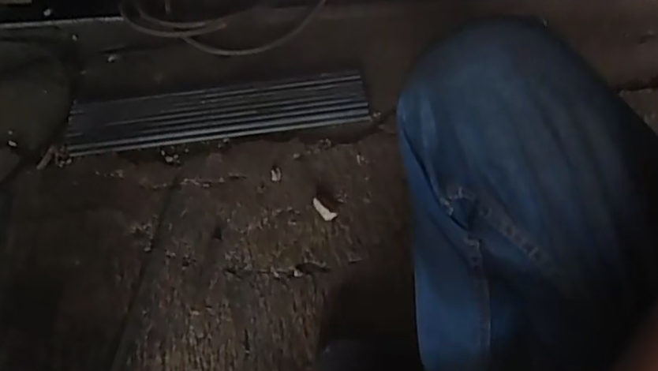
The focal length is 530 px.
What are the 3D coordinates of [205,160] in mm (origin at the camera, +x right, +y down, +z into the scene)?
(-203, -41, 877)

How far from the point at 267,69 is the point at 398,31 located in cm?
28.3

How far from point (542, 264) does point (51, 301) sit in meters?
0.66

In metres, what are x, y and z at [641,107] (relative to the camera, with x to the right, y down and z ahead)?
(0.550, -0.137, 0.939)

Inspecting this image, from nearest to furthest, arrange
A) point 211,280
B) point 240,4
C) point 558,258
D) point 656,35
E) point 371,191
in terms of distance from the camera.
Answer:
point 558,258
point 211,280
point 371,191
point 656,35
point 240,4

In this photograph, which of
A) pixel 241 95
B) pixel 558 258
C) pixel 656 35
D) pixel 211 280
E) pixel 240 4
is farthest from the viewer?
pixel 240 4

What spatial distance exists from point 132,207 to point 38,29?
0.52m

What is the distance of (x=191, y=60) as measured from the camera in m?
1.09

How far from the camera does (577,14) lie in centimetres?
112.0

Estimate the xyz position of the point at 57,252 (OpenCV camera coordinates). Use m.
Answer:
(-0.394, 0.097, 0.776)

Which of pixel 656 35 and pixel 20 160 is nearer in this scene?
pixel 20 160

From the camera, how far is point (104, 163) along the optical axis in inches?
34.21

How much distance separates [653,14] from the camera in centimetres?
108.5

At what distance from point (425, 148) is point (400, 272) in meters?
0.43

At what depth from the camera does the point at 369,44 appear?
113.0 centimetres

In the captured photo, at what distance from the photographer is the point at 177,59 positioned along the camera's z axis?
3.575ft

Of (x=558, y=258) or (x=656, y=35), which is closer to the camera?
(x=558, y=258)

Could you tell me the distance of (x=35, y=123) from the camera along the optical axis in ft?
3.03

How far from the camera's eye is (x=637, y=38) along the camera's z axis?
1.05 meters

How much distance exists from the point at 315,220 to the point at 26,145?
0.51m

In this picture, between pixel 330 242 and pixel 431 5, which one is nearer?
pixel 330 242

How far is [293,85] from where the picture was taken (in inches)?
38.02

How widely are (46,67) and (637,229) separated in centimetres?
104.6
